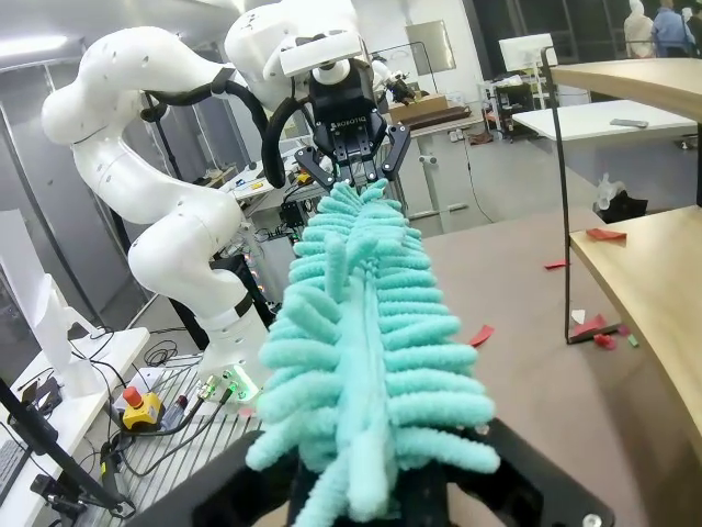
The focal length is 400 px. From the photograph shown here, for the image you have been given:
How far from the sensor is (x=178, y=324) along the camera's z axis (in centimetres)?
283.9

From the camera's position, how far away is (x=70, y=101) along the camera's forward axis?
50.2 centimetres

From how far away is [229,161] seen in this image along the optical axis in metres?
5.432

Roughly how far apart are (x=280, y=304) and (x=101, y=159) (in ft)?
6.497

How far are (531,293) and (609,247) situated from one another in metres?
0.240

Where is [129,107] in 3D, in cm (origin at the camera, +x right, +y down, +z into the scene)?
(-42.2, -31.9, 62.5)

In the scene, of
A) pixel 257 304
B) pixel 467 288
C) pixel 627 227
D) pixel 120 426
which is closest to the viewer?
pixel 627 227

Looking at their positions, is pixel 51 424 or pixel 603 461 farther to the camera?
pixel 51 424

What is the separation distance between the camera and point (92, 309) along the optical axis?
3.097 metres

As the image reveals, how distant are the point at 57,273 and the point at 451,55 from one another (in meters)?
5.845

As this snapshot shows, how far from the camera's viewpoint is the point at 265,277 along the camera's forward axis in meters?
2.446

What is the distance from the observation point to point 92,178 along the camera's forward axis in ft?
1.956

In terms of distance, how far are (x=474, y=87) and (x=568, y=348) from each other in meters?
6.162

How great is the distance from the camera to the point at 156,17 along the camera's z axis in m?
3.043

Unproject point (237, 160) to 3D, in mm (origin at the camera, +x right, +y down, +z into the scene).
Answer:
(-1702, -1696, 5594)

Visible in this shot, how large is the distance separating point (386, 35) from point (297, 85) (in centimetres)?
572.2

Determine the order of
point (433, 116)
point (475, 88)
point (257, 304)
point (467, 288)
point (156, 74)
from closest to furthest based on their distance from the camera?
point (156, 74) < point (467, 288) < point (433, 116) < point (257, 304) < point (475, 88)

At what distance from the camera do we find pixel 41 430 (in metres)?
0.385

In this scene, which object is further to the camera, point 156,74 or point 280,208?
point 280,208

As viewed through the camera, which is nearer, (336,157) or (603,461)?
(603,461)

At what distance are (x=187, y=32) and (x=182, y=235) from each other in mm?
4792

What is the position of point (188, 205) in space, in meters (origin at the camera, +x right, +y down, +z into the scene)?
(-0.290, -0.121, 0.656)

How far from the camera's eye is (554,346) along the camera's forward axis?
468 millimetres
